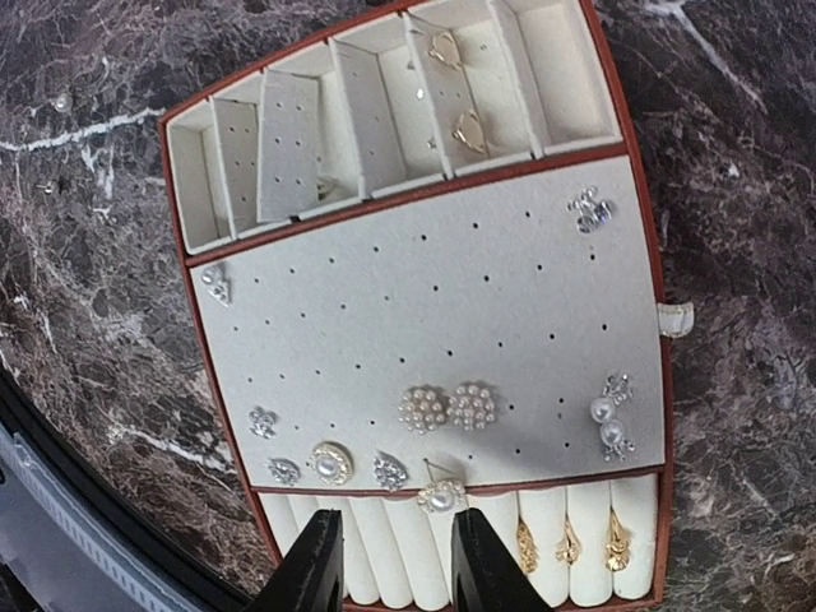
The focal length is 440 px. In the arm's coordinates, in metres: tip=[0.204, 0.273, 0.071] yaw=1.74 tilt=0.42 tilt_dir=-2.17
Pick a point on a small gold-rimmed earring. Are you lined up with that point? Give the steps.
Small gold-rimmed earring: at (440, 496)
Spot straight below the gripper: (434, 457)
Error right in the picture ≈ 0.003 m
Error up in the picture ≈ -0.014 m
Picture right, in the arm's axes = (cos(yaw), sin(yaw)) = (cos(1.74), sin(1.74)) = (-0.168, 0.986)
Picture up, in the arm's axes = (-sin(yaw), cos(yaw)) = (-0.986, -0.168)
Move = error right · picture right + error up · picture up = 0.003 · (-0.168, 0.986) + (-0.014) · (-0.986, -0.168) = (0.013, 0.005) m
Goal = tip + move = (0.204, 0.273) + (0.013, 0.005) = (0.217, 0.278) m
Distance to move = √(0.013² + 0.005²) = 0.014 m
Lined up (within 0.02 m)? 0.014 < 0.02, so yes
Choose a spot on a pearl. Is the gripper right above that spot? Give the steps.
Pearl: at (602, 408)
Spot straight below the gripper: (434, 457)
Error right in the picture ≈ 0.047 m
Error up in the picture ≈ 0.022 m
Picture right, in the arm's axes = (cos(yaw), sin(yaw)) = (cos(1.74), sin(1.74)) = (-0.168, 0.986)
Picture up, in the arm's axes = (-sin(yaw), cos(yaw)) = (-0.986, -0.168)
Move = error right · picture right + error up · picture up = 0.047 · (-0.168, 0.986) + 0.022 · (-0.986, -0.168) = (-0.030, 0.043) m
Goal = tip + move = (0.204, 0.273) + (-0.030, 0.043) = (0.174, 0.316) m
Distance to move = √((-0.030)² + 0.043²) = 0.052 m
Lined up (within 0.02 m)? 0.052 ≥ 0.02, so no
